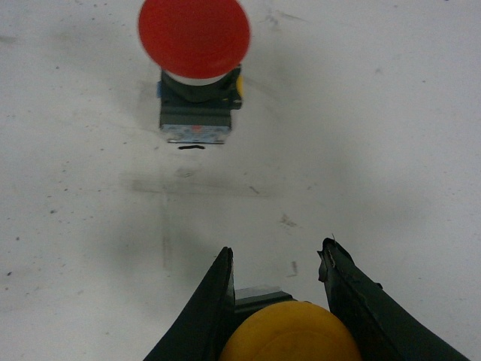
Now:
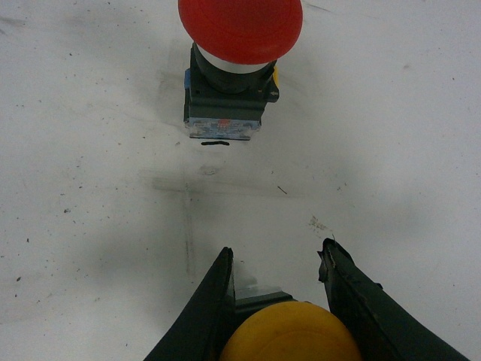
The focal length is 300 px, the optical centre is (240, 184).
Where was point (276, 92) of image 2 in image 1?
[239, 100]
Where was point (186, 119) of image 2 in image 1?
[161, 126]
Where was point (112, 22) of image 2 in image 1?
[96, 37]
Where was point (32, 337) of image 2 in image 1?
[21, 326]
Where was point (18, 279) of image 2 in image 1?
[8, 274]
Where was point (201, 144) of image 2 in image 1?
[178, 148]
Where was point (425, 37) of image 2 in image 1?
[396, 42]
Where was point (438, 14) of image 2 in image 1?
[409, 20]
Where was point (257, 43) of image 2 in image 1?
[206, 59]
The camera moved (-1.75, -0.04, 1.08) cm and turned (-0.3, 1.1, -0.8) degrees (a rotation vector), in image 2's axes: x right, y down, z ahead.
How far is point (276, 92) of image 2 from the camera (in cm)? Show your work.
Same point in image 1: (239, 100)
Lens distortion: small
Without the rotation = (239, 100) rotated by (0.3, -1.1, 0.8) degrees = (234, 98)
Disparity in x = 234 - 276 = -42 px
Pixels from centre = 234 - 240 = -6 px
Depth = (focal length * move right - pixels from centre * move ahead) / disparity = (300 * (-1.75) - (-6) * 1.08) / (-42) = (-525 - (-6.48)) / (-42) = -518.52 / (-42) = 12.3 cm
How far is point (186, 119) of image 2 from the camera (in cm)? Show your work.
Same point in image 1: (161, 126)
Lens distortion: small
Without the rotation = (161, 126) rotated by (0.3, -1.1, 0.8) degrees = (156, 123)
Disparity in x = 156 - 186 = -30 px
Pixels from centre = 156 - 240 = -84 px
Depth = (focal length * move right - pixels from centre * move ahead) / disparity = (300 * (-1.75) - (-84) * 1.08) / (-30) = (-525 - (-90.72)) / (-30) = -434.28 / (-30) = 14.5 cm
